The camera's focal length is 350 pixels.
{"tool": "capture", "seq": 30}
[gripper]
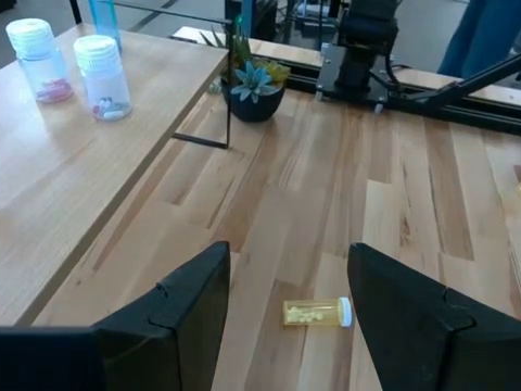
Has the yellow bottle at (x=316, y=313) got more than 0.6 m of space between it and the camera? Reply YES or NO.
NO
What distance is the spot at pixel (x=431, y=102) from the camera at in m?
0.611
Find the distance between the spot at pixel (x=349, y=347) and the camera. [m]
0.331
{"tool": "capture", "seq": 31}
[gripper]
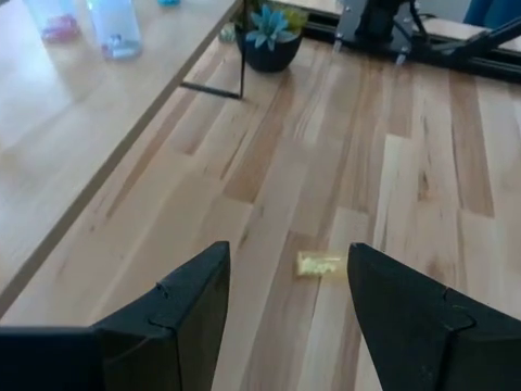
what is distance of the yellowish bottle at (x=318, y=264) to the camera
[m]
0.348
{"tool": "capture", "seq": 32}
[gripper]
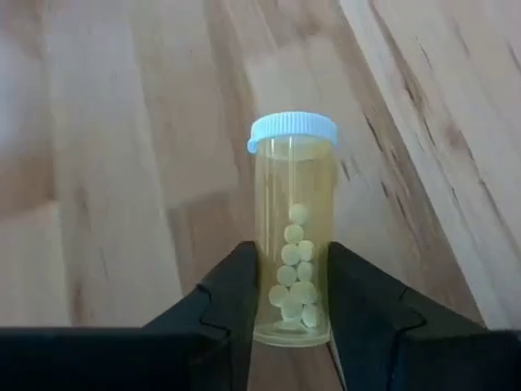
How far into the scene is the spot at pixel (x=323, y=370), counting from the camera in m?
0.107
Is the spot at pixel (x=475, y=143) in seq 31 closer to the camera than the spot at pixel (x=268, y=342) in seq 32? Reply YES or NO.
NO
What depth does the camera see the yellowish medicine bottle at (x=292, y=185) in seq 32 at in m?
0.101
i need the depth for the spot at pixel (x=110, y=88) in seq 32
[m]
0.156
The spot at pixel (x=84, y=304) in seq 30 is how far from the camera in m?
0.344
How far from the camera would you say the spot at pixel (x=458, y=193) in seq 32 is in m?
0.113
